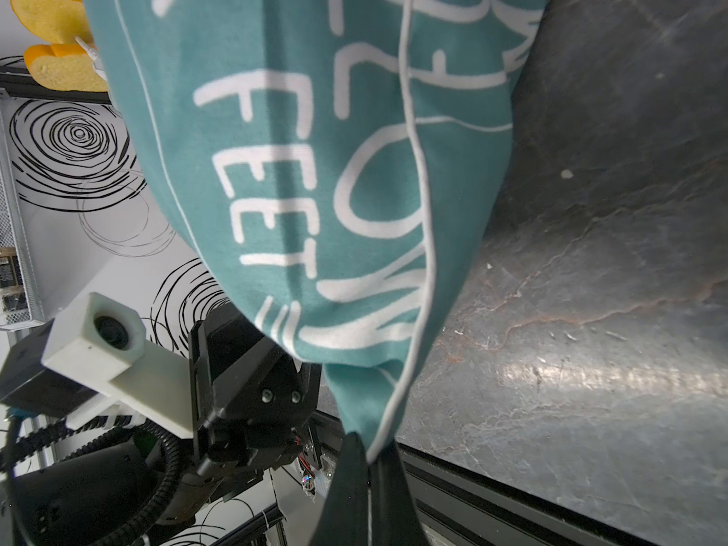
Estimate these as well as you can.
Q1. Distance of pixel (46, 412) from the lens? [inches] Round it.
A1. 6 in.

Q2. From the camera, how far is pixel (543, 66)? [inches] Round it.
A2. 5 in.

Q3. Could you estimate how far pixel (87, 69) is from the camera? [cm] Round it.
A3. 46 cm.

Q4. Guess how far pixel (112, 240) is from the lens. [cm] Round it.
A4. 71 cm.

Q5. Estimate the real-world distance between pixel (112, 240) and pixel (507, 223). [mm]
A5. 860 mm.

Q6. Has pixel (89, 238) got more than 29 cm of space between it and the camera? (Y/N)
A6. Y.

